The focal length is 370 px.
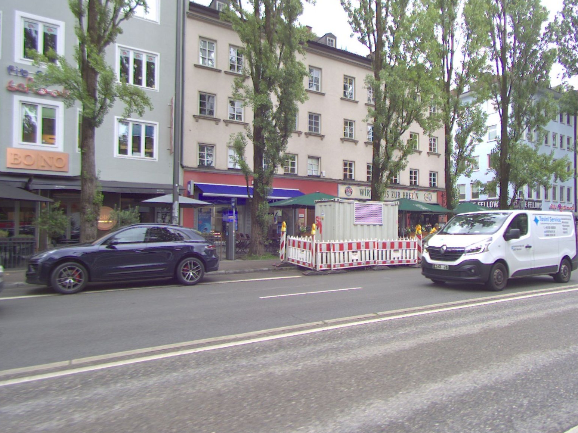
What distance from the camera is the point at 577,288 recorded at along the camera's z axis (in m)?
7.84

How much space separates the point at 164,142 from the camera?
21.0 meters

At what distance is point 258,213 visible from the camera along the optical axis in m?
17.0

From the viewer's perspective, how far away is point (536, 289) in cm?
776

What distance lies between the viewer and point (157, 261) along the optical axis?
958 cm

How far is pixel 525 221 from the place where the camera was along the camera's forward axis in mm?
9884

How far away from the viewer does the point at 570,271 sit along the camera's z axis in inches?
410

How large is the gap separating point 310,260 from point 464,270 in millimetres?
4895

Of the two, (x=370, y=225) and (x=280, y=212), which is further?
(x=280, y=212)

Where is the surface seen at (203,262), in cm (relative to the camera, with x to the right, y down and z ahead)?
(-238, 125, 1032)

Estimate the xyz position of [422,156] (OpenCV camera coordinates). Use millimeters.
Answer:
(11519, -5006, 31448)

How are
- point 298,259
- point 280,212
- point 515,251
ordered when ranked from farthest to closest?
point 280,212
point 298,259
point 515,251

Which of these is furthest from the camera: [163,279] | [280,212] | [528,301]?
[280,212]

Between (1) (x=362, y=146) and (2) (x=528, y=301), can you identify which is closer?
(2) (x=528, y=301)

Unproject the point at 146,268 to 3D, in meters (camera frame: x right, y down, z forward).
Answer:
(-3.64, 1.27, 9.48)

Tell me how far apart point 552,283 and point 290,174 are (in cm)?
1750

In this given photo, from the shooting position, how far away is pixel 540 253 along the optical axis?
960 centimetres

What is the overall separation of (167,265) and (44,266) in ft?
8.75

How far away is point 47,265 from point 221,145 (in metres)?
15.0

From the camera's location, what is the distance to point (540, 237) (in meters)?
9.60

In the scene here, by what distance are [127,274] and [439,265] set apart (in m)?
8.03

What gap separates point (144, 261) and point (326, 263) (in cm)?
595

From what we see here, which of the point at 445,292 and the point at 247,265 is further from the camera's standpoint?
the point at 247,265
